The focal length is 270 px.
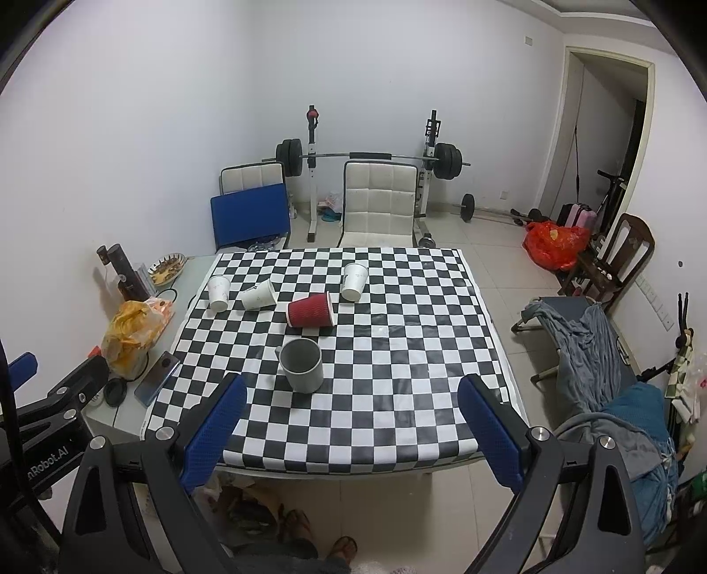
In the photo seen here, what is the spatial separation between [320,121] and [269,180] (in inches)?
41.68

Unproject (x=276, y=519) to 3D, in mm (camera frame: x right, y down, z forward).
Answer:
(-288, 841, 762)

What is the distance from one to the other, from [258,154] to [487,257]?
2.19 meters

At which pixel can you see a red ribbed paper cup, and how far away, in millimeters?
[310, 310], 645 millimeters

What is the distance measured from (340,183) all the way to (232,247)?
1.37 meters

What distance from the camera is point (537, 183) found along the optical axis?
2.38 m

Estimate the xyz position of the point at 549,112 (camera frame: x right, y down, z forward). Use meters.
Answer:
(2.070, -1.977, 1.773)

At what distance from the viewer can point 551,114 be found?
1778 millimetres

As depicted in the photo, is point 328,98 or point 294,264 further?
point 328,98

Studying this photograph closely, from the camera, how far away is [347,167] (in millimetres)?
1332

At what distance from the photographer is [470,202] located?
2441 mm

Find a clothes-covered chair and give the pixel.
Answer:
(592, 348)

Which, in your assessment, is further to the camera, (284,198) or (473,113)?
(473,113)

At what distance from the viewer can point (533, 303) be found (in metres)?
1.36

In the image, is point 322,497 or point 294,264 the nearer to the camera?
point 294,264

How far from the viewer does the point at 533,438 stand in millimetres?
67

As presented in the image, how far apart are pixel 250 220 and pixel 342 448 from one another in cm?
133.8

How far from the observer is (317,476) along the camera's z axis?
479 mm

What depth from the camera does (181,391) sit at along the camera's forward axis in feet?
1.78
